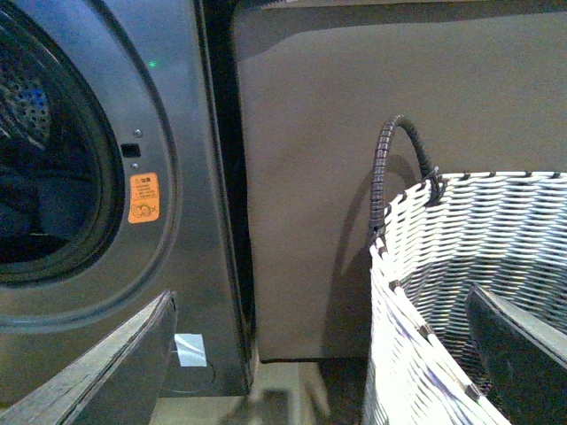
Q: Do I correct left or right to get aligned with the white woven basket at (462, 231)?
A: right
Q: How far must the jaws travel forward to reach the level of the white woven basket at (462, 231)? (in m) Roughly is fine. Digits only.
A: 0.29
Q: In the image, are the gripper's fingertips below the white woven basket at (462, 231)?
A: yes
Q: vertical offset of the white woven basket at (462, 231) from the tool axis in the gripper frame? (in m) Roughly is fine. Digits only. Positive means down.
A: 0.16
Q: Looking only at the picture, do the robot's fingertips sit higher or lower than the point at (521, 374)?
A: higher
